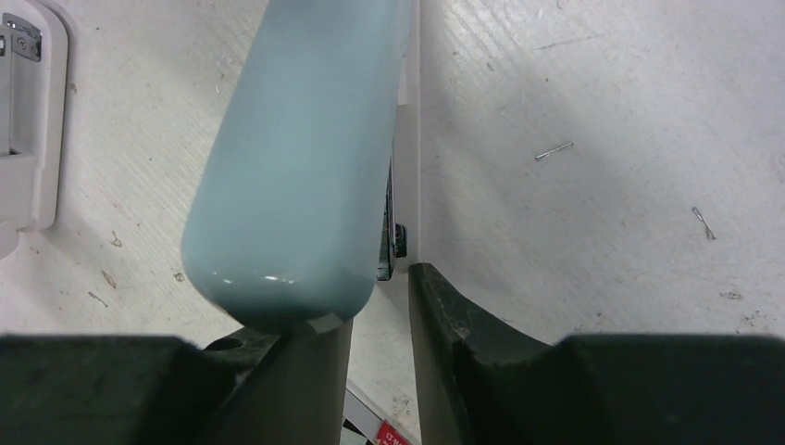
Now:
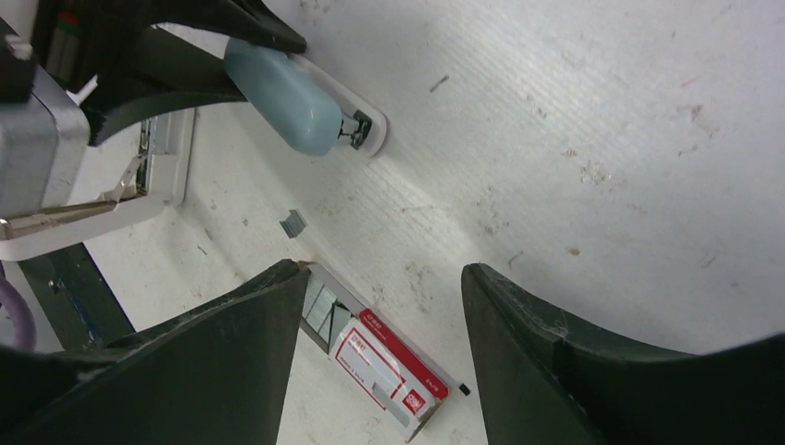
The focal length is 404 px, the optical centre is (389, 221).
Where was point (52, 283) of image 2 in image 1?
out of view
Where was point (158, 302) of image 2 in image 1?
hidden
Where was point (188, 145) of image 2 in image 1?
[56, 137]
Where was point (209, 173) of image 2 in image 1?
[104, 191]
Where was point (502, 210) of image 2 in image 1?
hidden
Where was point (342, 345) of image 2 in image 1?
out of view
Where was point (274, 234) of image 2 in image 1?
hidden
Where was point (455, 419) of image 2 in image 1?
out of view
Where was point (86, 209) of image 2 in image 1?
out of view
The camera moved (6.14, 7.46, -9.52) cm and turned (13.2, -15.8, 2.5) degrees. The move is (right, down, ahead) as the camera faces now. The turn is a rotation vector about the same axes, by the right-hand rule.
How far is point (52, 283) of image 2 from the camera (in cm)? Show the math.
In image 1: out of view, so can't triangulate
Depth by eye: about 46.0 cm
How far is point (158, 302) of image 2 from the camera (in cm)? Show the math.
In image 1: hidden, so can't triangulate
Depth by eye: about 36.3 cm
